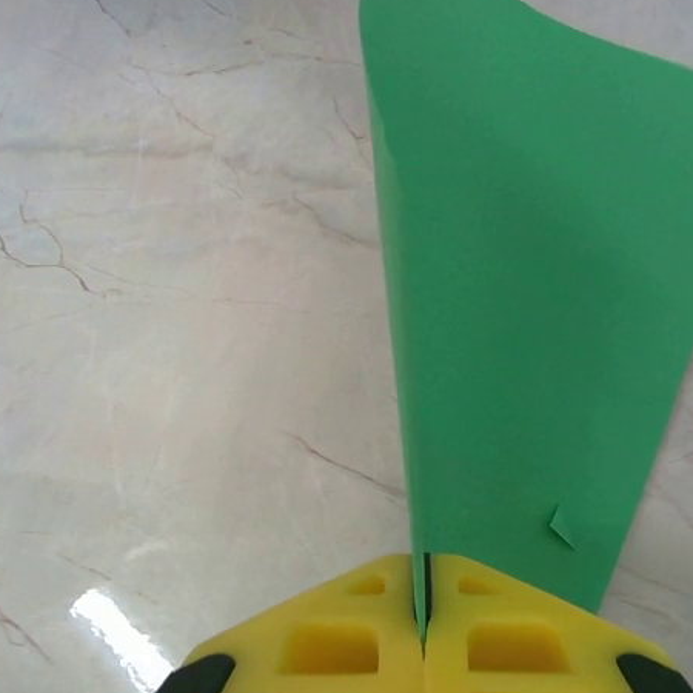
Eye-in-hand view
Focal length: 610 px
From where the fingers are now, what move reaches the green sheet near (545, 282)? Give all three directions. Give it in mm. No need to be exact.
26 mm right, 30 mm up, 56 mm forward
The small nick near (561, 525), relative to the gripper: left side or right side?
right
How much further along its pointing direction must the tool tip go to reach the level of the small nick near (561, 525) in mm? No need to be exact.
about 20 mm
